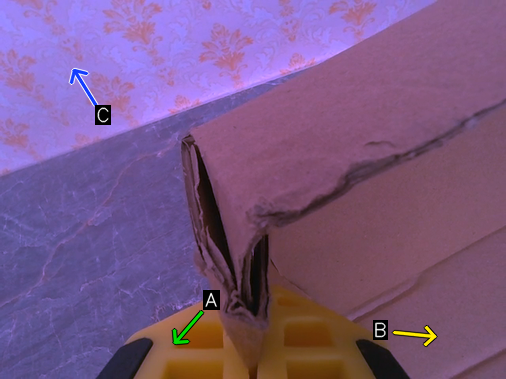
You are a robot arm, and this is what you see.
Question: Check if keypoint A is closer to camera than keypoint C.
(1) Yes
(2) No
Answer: 1

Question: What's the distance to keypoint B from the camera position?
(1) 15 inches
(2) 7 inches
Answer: 2

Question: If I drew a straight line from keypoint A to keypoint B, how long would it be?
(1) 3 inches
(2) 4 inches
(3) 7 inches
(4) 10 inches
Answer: 3

